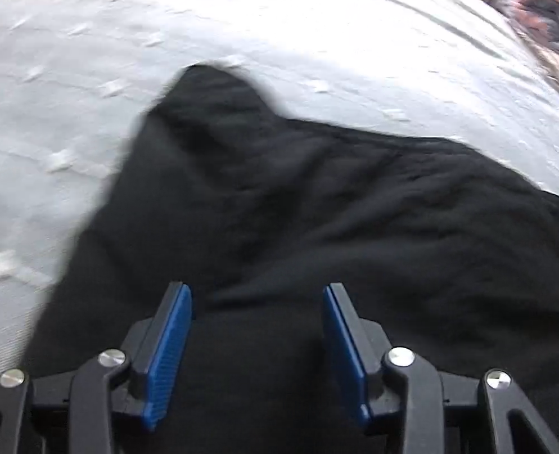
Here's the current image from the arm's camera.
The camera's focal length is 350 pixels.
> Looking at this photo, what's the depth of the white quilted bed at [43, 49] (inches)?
Looks like 7.0 inches.
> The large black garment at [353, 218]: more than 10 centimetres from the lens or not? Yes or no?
Yes
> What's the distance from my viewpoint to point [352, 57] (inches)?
It's about 11.3 inches away.
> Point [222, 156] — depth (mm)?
About 164 millimetres.
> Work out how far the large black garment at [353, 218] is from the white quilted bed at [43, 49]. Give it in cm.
Around 23.5 centimetres, point to point.
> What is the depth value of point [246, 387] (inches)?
Roughly 4.5 inches from the viewpoint.
